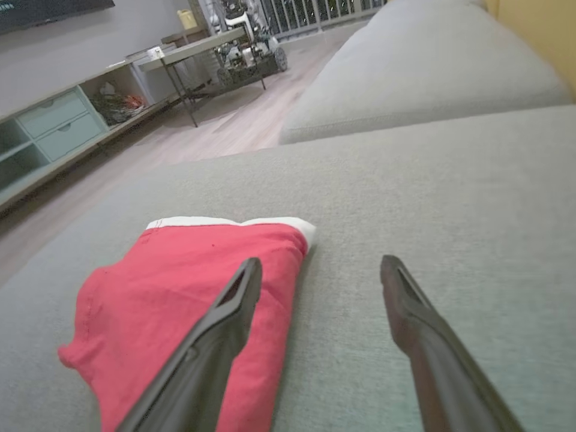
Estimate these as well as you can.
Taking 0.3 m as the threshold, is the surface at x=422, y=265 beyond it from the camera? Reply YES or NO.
NO.
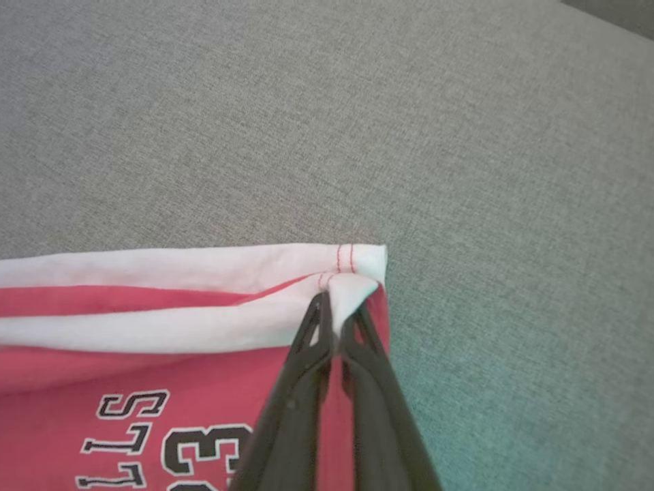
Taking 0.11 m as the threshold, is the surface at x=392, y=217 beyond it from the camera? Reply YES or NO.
YES.
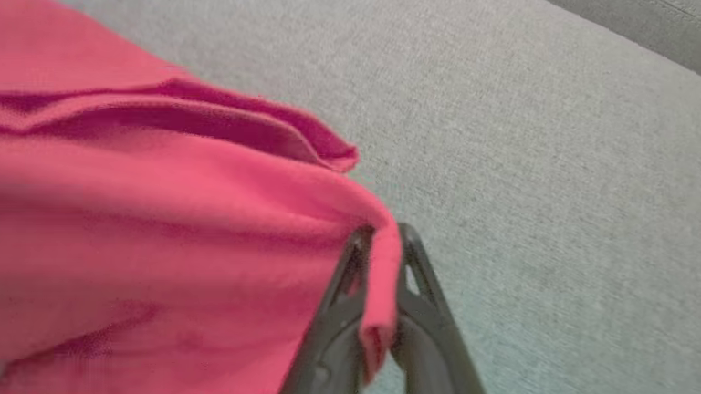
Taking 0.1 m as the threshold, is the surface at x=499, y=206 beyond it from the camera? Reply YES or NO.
YES.
